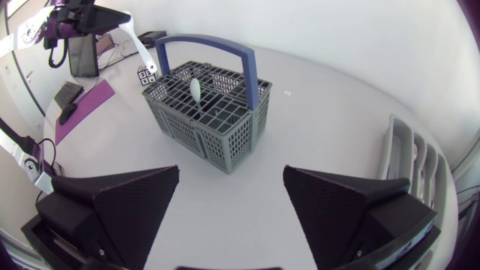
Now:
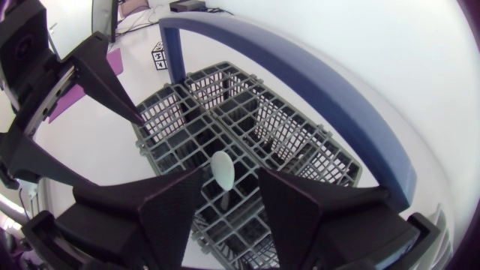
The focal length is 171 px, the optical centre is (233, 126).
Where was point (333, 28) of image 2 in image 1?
[265, 25]
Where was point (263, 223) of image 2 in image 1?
[219, 108]
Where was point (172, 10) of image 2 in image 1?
[141, 42]
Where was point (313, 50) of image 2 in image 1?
[254, 47]
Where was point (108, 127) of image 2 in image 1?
[115, 128]
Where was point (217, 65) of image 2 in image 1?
[185, 63]
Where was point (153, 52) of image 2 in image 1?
[138, 72]
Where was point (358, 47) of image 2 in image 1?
[287, 33]
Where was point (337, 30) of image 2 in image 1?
[268, 26]
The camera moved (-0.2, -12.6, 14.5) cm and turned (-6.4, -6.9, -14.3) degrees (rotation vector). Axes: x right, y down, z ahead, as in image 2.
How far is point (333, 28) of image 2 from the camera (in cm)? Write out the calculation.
Match in image 1: (265, 25)
Lens distortion: too large to triangulate
Estimated depth ≈ 40.9 cm
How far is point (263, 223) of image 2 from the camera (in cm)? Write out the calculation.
Match in image 1: (219, 108)
Lens distortion: too large to triangulate
Estimated depth ≈ 10.6 cm
